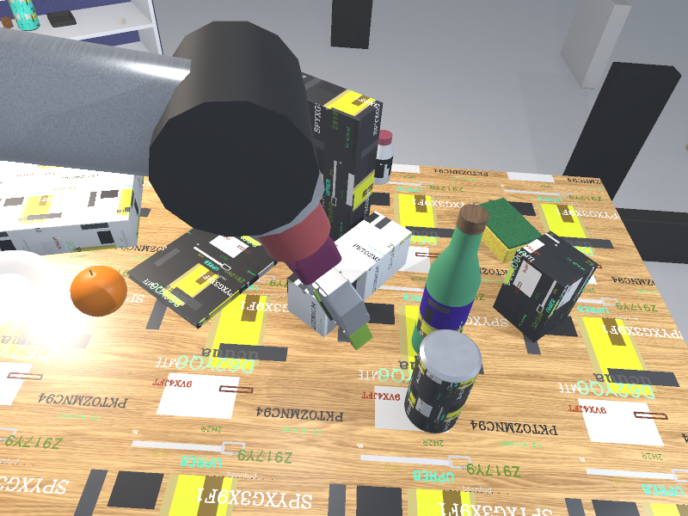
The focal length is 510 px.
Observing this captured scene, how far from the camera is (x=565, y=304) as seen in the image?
67.3 centimetres

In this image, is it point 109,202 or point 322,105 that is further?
point 109,202

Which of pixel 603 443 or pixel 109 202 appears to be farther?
pixel 109 202

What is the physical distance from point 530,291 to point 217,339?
1.366ft

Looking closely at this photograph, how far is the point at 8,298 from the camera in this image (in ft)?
2.284

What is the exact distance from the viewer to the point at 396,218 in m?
0.867

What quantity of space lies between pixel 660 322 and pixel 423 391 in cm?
42.3

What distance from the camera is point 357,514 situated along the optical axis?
1.745 ft

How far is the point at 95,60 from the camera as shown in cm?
30.2

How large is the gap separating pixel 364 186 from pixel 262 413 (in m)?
0.337

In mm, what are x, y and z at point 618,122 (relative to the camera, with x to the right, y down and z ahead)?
(995, -490, 1844)

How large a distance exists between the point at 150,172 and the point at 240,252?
469 millimetres

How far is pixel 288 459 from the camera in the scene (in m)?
0.568

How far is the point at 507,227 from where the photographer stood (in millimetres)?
808

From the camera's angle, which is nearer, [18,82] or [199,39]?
[18,82]

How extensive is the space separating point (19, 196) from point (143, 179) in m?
0.191

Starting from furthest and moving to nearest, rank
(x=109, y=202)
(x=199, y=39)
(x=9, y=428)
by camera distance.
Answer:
(x=109, y=202) > (x=9, y=428) > (x=199, y=39)

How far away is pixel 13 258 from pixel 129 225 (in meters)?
0.167

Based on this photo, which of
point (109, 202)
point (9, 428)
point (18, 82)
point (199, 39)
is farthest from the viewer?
point (109, 202)

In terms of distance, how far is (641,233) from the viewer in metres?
1.954

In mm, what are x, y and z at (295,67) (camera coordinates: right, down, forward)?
(-35, -138, 368)

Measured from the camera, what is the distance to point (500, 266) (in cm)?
80.0

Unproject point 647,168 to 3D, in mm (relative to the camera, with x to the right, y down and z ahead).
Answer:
(1510, -448, 2537)
